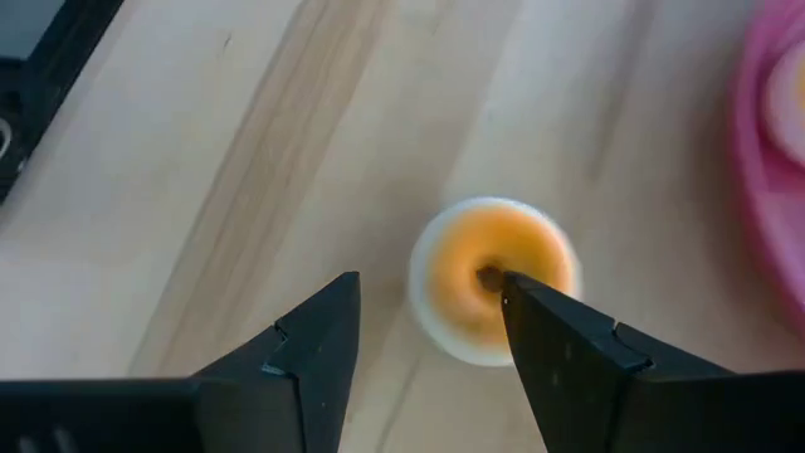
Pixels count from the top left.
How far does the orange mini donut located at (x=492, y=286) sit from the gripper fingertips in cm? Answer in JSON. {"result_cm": 1.8}
